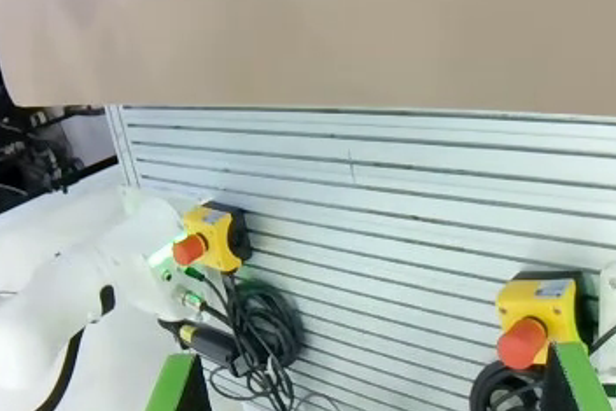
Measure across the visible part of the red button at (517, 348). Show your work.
Physical size ≈ 4.9 cm
Opposite edges: (504, 362), (541, 325)
Size in the image = √((541 - 504)² + (362 - 325)²) = 52 px
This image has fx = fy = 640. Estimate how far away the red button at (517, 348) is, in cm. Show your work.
Depth = focal length × physical size / size in the image = 640 × 4.9 / 52 = 60.3 cm
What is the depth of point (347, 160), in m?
0.72
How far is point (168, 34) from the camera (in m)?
0.61
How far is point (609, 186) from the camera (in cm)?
54.3
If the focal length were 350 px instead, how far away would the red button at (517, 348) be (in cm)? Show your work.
Depth = focal length × physical size / size in the image = 350 × 4.9 / 52 = 33.0 cm
